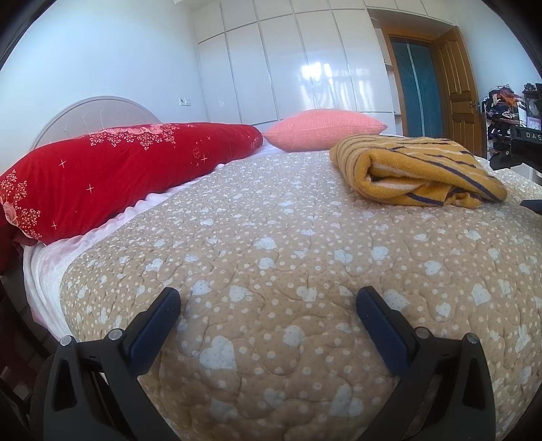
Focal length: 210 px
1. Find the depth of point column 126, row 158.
387 millimetres.
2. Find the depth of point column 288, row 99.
1840 millimetres.
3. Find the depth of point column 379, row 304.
78 millimetres.
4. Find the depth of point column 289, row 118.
633 millimetres.
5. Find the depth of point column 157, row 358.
80 millimetres.
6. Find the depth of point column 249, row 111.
1992 millimetres.
